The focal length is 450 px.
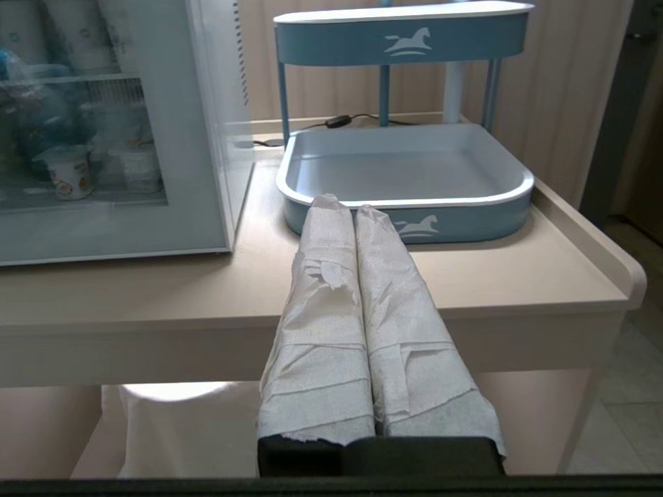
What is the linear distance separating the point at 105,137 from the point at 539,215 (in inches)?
21.92

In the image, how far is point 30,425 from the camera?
0.72 metres

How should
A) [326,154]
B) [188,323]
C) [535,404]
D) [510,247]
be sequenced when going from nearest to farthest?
[188,323]
[510,247]
[535,404]
[326,154]

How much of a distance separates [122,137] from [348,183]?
0.35 metres

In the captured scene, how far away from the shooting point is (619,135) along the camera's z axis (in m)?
2.15

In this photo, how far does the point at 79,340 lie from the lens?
0.47 metres

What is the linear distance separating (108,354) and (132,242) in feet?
0.43

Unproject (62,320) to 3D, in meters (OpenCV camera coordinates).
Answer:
(-0.279, 0.075, 0.455)

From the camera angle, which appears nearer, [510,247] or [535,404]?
[510,247]

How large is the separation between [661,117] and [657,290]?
893 mm

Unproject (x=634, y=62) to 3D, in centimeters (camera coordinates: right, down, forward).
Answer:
(131.4, -80.8, 198.8)

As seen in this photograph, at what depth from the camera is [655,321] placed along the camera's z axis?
172.1 centimetres

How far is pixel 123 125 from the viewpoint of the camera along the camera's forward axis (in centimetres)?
48.4

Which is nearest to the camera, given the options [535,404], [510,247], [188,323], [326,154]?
[188,323]

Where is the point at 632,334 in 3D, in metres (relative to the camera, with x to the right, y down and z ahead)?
(1.094, 0.313, 1.662)

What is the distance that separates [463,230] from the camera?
558 millimetres

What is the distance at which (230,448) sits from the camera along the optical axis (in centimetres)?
71.7

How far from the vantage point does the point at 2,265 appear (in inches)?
20.78

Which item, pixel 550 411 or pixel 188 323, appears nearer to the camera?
pixel 188 323

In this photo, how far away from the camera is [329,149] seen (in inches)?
33.10

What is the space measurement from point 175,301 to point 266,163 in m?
0.41

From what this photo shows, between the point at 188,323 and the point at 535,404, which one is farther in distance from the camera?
the point at 535,404

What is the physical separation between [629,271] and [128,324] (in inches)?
20.38
